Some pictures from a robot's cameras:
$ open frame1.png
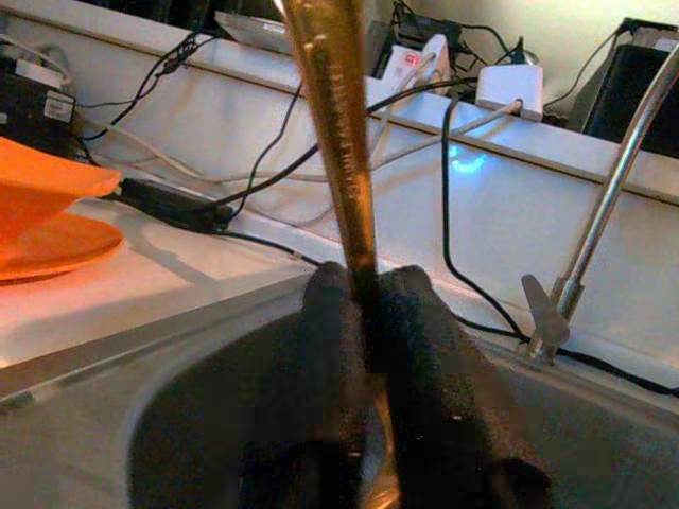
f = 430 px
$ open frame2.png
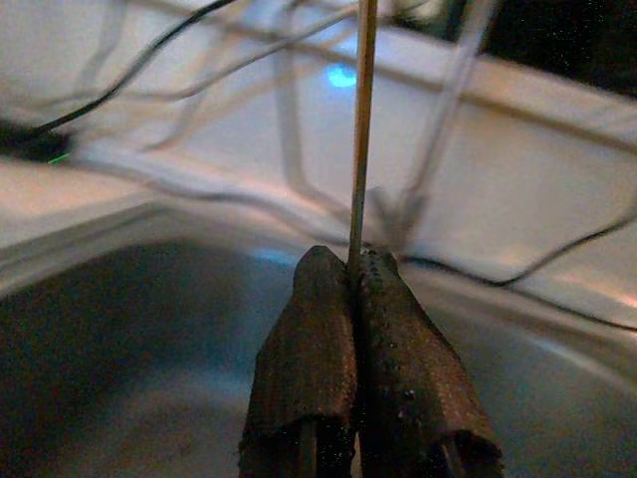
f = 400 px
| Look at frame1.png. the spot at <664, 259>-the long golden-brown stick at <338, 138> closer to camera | long golden-brown stick at <338, 138> |
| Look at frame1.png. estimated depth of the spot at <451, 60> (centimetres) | 56.2 |
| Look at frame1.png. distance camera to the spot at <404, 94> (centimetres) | 48.9 |
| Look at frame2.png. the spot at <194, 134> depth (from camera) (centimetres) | 49.4 |
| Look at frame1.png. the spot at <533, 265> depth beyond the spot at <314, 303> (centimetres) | 42.4 |
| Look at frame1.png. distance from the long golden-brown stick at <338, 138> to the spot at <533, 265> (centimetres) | 49.6 |
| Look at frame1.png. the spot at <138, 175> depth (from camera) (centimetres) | 63.1 |
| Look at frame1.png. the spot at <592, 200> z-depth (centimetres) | 48.4 |
